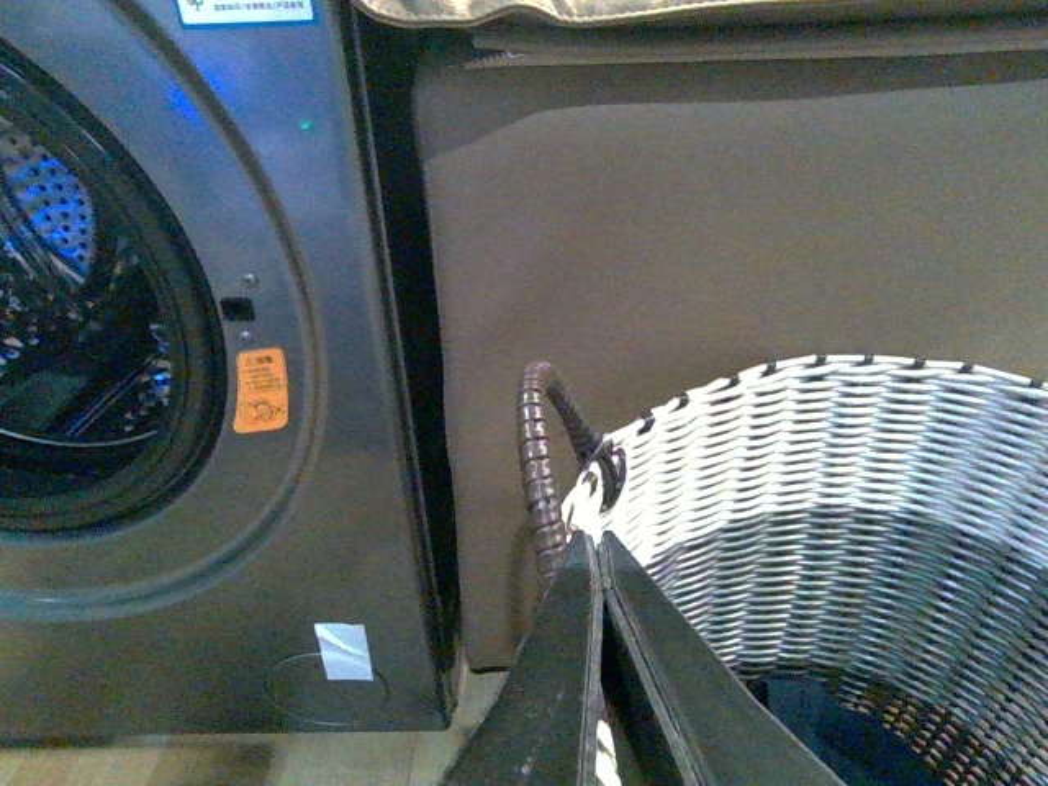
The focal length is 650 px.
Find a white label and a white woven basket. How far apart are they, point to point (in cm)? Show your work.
White label: pixel (344, 642), depth ≈ 54.8 cm
White woven basket: pixel (839, 514), depth ≈ 46.9 cm
Offset in the image plane ≈ 39.8 cm
Depth offset = 54.8 − 46.9 = 7.9 cm
Distance = √(offset in the image plane² + depth offset²) = √(39.8² + 7.9²) = 40.6 cm
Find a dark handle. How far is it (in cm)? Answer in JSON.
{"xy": [541, 380], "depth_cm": 22.9}
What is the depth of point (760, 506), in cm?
45.3
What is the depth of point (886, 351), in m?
0.42
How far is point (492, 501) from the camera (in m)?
0.49
